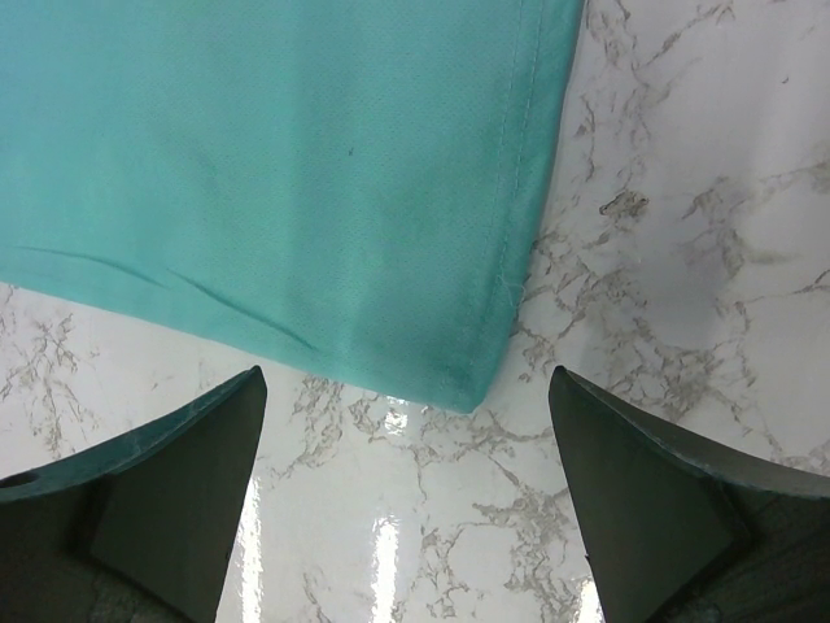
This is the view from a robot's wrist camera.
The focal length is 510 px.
fingertip-to-teal cloth near (x=301, y=182) lateral offset - Left 1.5 in
